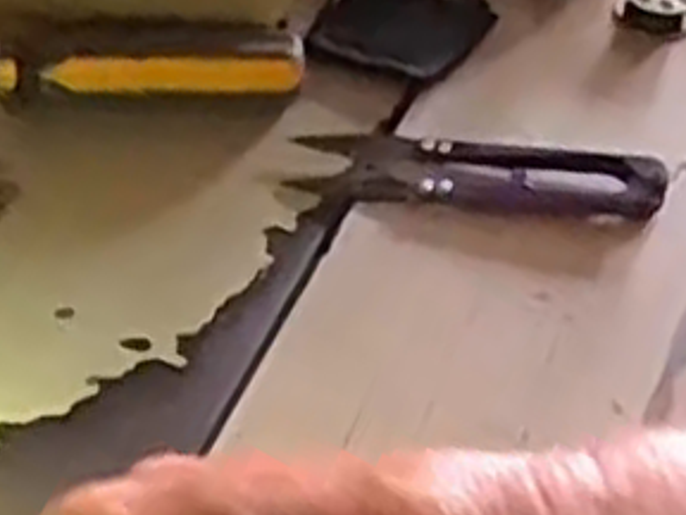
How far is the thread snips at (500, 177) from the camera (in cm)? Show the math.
Edge pixels: (283, 182), (660, 210)
True size ≈ 10.2 cm
Size in the image = √((660 - 283)² + (210 - 182)²) = 378 px
Focal length ≈ 1550 px
Depth = focal length × true size / size in the image = 1550 × 10.2 / 378 = 41.8 cm
